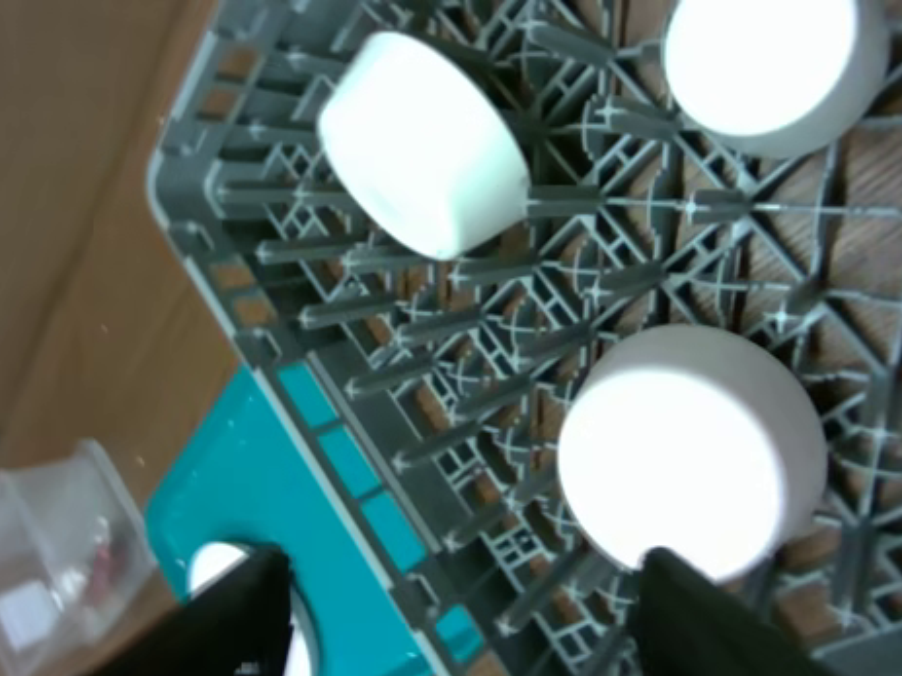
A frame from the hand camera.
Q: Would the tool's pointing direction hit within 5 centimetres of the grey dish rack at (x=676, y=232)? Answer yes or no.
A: No.
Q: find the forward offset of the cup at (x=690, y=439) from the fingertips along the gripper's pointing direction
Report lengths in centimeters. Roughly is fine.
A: 15 centimetres.
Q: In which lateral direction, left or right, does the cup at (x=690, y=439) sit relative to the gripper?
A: Right.
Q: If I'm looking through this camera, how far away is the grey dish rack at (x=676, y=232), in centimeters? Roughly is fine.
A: 33 centimetres.
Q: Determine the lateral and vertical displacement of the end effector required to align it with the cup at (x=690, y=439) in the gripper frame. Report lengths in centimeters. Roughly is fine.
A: 9 centimetres right; 7 centimetres down.
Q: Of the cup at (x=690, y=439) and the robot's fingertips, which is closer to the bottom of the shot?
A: The robot's fingertips.
